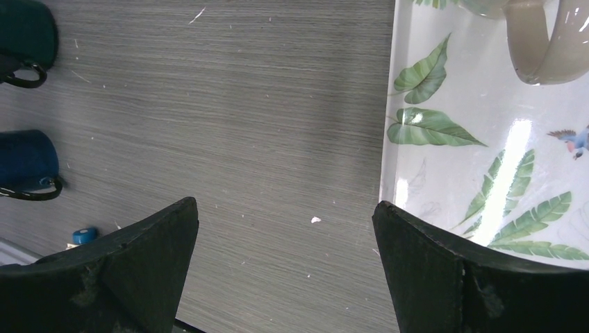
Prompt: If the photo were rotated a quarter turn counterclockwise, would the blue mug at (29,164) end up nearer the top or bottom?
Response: bottom

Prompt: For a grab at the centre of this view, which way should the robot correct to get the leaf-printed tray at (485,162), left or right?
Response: right

